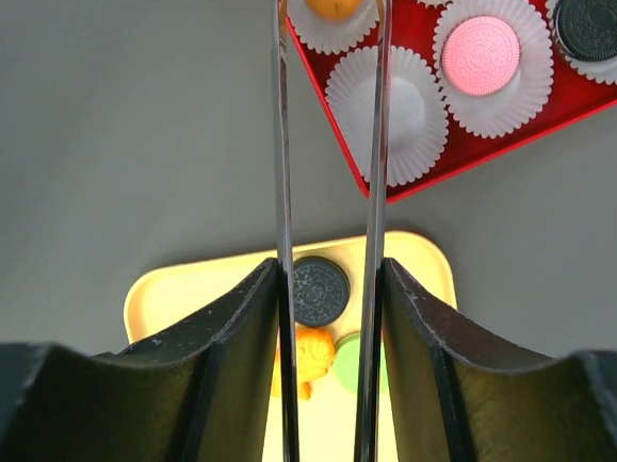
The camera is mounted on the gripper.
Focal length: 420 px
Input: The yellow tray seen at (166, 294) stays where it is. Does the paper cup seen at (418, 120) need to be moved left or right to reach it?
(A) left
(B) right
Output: A
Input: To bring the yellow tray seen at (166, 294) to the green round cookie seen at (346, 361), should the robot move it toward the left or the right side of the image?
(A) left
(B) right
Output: B
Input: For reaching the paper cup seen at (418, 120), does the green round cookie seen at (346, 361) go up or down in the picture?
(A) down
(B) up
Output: B
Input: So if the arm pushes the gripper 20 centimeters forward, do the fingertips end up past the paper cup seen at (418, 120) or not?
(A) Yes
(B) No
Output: A
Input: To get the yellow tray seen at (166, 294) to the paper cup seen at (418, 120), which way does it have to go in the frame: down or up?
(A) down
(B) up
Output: B
